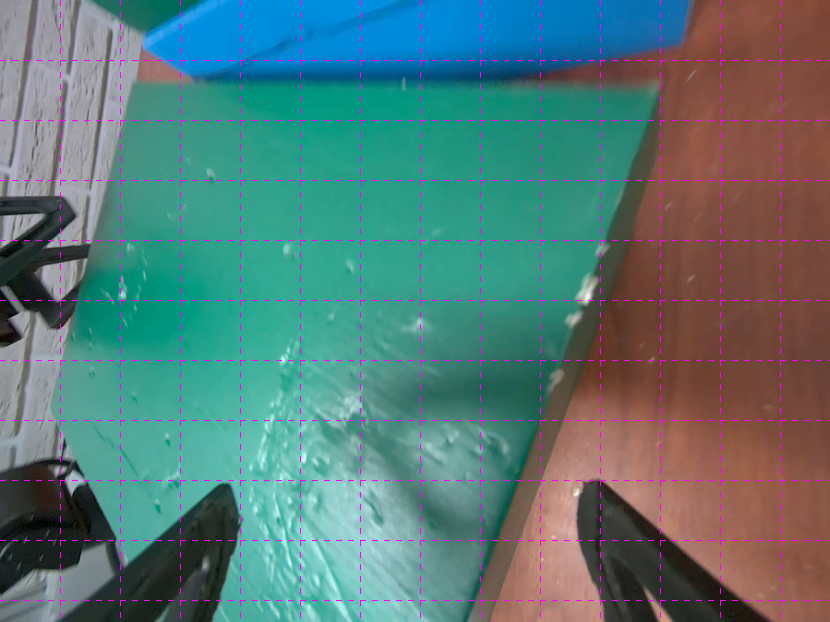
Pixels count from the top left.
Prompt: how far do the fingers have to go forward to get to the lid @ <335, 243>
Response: approx. 2.7 inches

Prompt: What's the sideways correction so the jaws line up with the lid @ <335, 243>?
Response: 1.3 inches left

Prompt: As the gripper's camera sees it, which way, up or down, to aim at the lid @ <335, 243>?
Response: up

